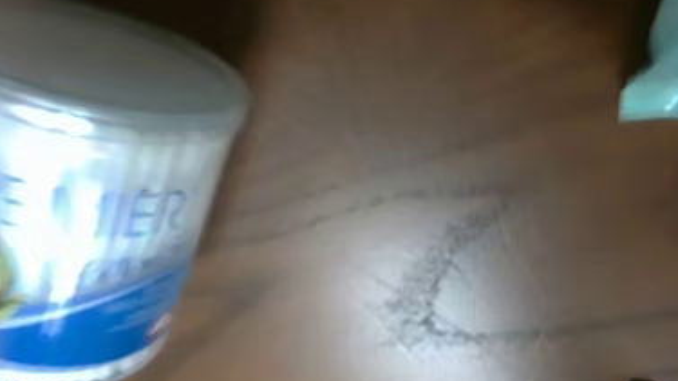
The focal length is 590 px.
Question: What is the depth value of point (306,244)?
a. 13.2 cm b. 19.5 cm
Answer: b

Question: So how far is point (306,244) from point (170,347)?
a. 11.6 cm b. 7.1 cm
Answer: b

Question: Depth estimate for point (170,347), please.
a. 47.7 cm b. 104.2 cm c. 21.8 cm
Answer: c

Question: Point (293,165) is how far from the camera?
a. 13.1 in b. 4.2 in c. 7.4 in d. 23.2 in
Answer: c

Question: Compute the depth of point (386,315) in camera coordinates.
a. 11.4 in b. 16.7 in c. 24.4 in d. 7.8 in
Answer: d

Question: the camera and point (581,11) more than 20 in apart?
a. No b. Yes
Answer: a

